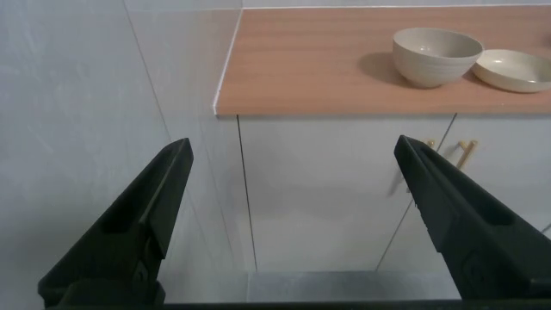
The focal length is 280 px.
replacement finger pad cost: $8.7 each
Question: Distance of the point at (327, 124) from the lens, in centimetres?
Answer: 49.9

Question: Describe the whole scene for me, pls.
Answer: A wood-toned countertop sits on white cabinets with light-coloured handles, next to a pale wall. Two light bowls are on the counter toward the right, one deeper than the other. Two dark gripper fingers reach in from the bottom left and right.

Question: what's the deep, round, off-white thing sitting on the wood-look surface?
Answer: It's a bowl.

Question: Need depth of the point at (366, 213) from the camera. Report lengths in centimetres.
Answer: 70.8

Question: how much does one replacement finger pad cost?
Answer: $8.7 each

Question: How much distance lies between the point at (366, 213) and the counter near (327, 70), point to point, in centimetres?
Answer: 37.0

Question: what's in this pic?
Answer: A wrist-camera view of a white cabinet with a wood-look top holding a couple of pale bowls, framed by black gripper fingers.

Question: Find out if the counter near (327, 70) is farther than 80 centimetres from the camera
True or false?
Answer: False.

